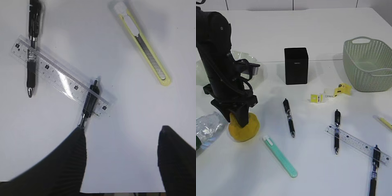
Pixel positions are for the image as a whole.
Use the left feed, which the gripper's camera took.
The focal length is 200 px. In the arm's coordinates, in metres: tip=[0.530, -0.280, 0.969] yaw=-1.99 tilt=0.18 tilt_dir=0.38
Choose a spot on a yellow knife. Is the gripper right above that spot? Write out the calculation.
Yellow knife: pixel (143, 49)
Spot straight below the gripper: (133, 72)
Gap right in the picture ≈ 0.013 m
Gap up in the picture ≈ 0.032 m
Picture right, in the arm's axes = (cos(yaw), sin(yaw)) = (cos(-1.99), sin(-1.99)) = (-0.407, -0.913)
Picture up, in the arm's axes = (-sin(yaw), cos(yaw)) = (0.913, -0.407)
Move = gap right × picture right + gap up × picture up = 0.013 × (-0.407, -0.913) + 0.032 × (0.913, -0.407) = (0.024, -0.025) m
New position = tip + move = (0.530, -0.280) + (0.024, -0.025) = (0.554, -0.305) m
Length of the move = √(0.024² + (-0.025)²) = 0.035 m
Lined up (within 0.02 m)? 0.035 ≥ 0.02, so no
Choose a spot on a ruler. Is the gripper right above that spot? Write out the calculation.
Ruler: pixel (60, 80)
Spot straight below the gripper: (133, 72)
Gap right in the picture ≈ -0.105 m
Gap up in the picture ≈ -0.013 m
Picture right, in the arm's axes = (cos(yaw), sin(yaw)) = (cos(-1.99), sin(-1.99)) = (-0.407, -0.913)
Picture up, in the arm's axes = (-sin(yaw), cos(yaw)) = (0.913, -0.407)
Move = gap right × picture right + gap up × picture up = -0.105 × (-0.407, -0.913) + (-0.013) × (0.913, -0.407) = (0.031, 0.101) m
New position = tip + move = (0.530, -0.280) + (0.031, 0.101) = (0.561, -0.179) m
Length of the move = √(0.031² + 0.101²) = 0.106 m
Lined up (within 0.02 m)? 0.106 ≥ 0.02, so no
